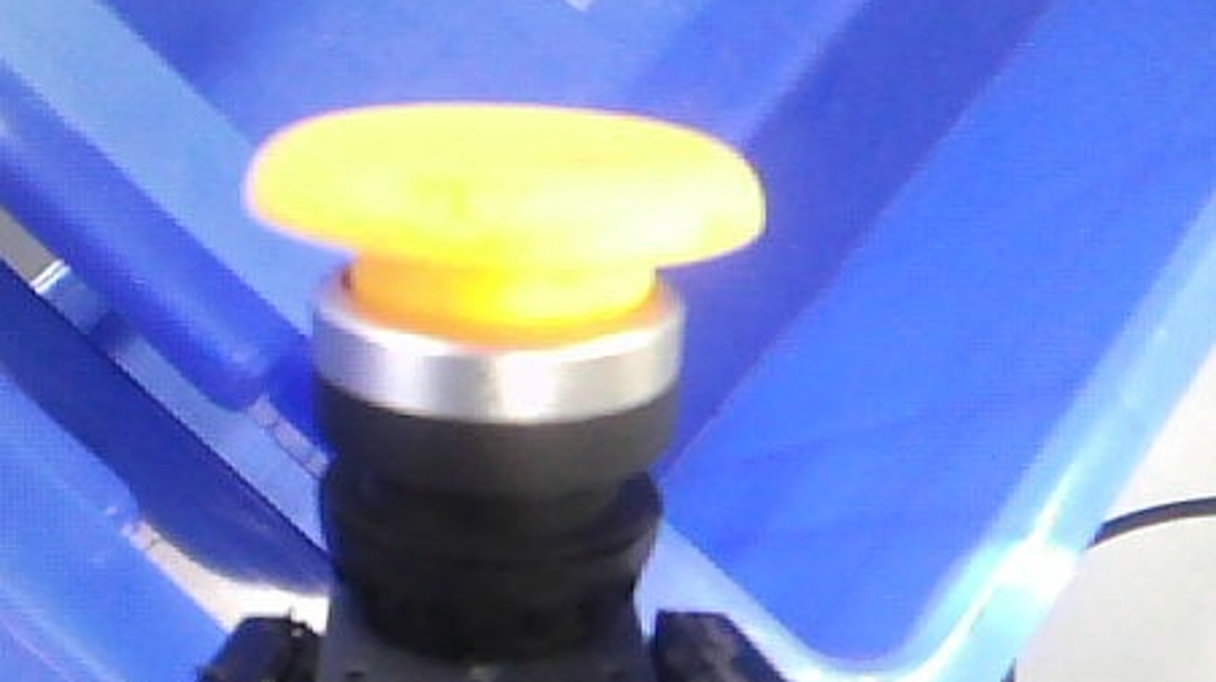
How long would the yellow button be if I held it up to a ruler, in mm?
38
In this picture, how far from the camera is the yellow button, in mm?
92
